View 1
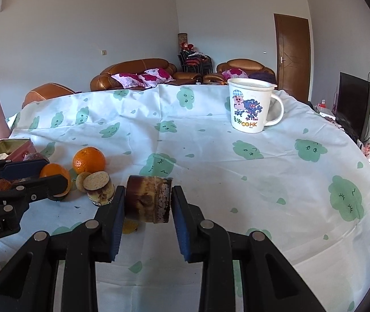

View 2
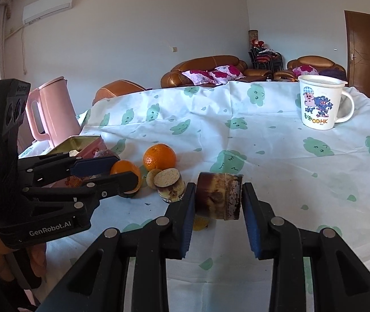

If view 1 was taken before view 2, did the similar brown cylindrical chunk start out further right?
no

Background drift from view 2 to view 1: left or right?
left

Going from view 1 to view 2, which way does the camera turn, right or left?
left

